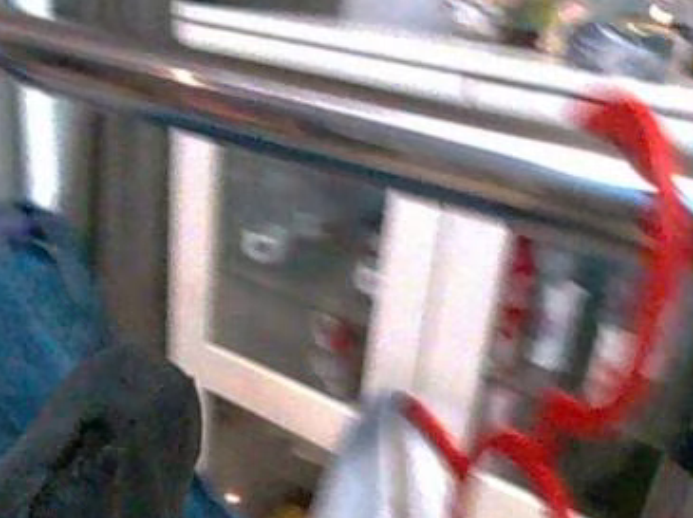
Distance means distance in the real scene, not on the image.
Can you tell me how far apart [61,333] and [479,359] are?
54.6 centimetres

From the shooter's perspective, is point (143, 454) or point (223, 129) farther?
point (223, 129)

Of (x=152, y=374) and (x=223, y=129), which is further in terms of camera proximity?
(x=223, y=129)

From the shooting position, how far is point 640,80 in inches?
25.28

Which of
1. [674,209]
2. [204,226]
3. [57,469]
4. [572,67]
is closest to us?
[57,469]

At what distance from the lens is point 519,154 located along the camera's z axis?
0.14 metres

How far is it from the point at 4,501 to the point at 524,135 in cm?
10.9

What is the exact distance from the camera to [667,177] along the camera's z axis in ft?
0.41

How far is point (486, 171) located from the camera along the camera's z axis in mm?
146

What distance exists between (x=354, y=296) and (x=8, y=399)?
75.3 cm

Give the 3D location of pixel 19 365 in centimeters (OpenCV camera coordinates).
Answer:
(-9.2, 3.0, 22.2)

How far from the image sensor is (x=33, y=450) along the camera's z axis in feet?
0.24

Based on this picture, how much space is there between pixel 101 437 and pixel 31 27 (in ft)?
0.57

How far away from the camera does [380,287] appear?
30.97 inches

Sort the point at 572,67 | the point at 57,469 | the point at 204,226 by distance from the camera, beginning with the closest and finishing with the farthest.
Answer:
the point at 57,469 < the point at 572,67 < the point at 204,226

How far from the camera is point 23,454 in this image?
0.07 m

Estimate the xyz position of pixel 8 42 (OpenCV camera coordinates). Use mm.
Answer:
(-92, -59, 222)

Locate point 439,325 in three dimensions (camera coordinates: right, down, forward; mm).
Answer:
(91, 66, 754)

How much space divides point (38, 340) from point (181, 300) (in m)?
0.73

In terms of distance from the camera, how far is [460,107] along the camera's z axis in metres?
0.15

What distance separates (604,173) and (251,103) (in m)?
0.08

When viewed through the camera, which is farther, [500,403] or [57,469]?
[500,403]

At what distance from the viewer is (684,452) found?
12.6 cm
